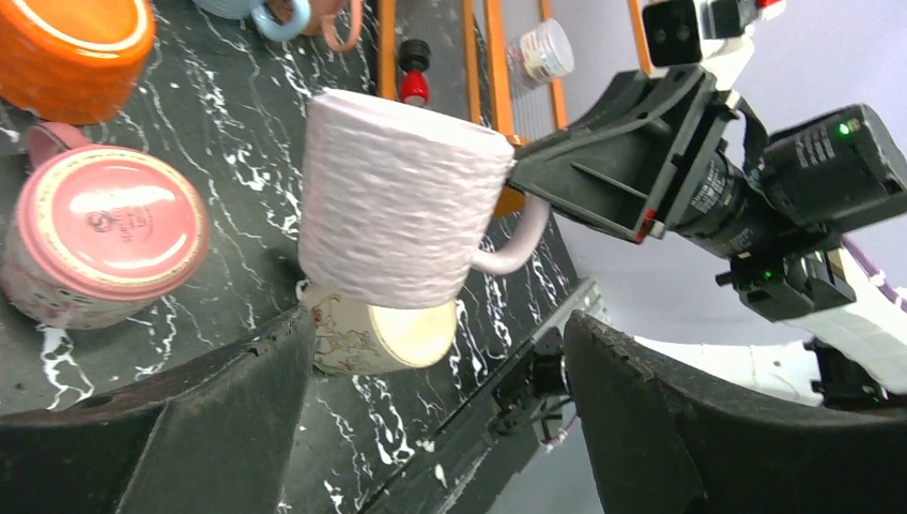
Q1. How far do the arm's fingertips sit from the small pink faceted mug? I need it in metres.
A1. 0.191

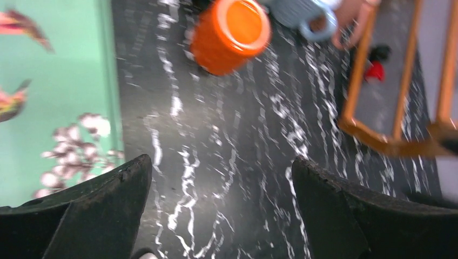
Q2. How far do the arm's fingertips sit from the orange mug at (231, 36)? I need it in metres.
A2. 0.189

